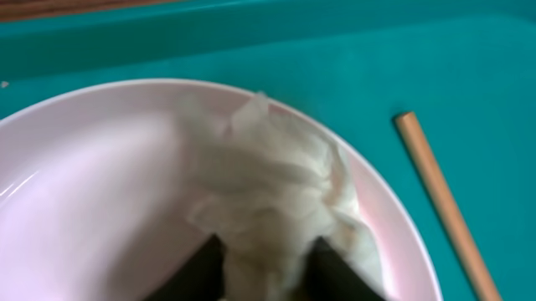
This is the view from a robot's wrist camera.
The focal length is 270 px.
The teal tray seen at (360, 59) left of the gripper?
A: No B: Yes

A

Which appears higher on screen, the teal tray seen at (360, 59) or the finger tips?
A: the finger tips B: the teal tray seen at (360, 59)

B

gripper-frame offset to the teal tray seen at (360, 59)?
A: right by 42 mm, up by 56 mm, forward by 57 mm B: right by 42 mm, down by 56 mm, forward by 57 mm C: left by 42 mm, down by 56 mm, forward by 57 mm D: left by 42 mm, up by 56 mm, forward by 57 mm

A

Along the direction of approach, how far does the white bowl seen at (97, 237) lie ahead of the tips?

7 mm

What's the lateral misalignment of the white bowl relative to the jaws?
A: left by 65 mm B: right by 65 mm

A

